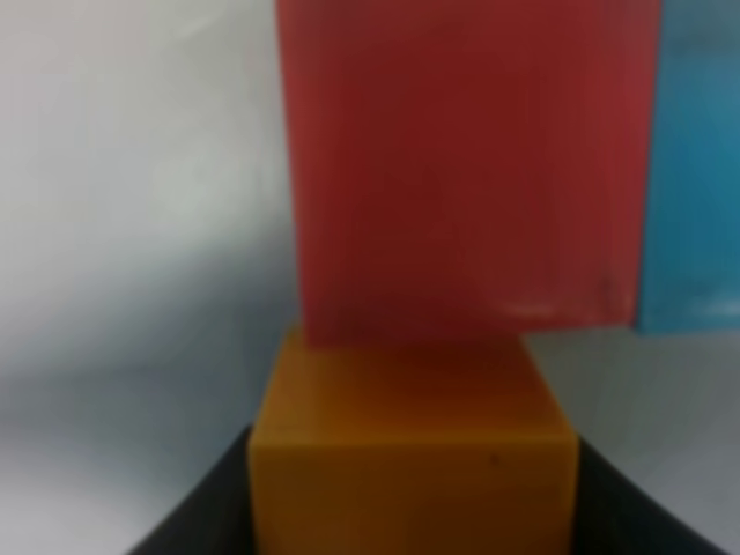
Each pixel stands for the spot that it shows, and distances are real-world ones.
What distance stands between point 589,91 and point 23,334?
0.10 meters

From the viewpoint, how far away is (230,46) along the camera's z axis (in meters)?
0.11

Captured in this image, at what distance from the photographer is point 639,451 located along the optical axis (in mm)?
131

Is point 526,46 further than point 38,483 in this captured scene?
No

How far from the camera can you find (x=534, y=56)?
7.9cm

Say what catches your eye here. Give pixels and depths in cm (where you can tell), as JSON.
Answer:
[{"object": "orange cube", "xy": [413, 464], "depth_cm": 9.0}, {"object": "blue cube", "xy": [694, 174]}, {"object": "red cube", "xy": [463, 174], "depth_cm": 8.2}]

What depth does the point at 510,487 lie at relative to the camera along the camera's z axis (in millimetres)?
91

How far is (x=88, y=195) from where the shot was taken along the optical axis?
0.381ft

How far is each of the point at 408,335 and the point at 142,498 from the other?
72 millimetres

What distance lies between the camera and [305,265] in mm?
85

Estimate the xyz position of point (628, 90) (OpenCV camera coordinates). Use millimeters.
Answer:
(30, -22, 81)

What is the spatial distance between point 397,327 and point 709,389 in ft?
0.24

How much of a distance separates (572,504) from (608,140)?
0.05 m

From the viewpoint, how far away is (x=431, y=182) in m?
0.08

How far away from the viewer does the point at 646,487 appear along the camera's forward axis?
13.3 cm

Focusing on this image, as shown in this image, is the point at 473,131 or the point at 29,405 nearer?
the point at 473,131

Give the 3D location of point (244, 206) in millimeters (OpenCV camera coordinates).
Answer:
(-21, -13, 118)
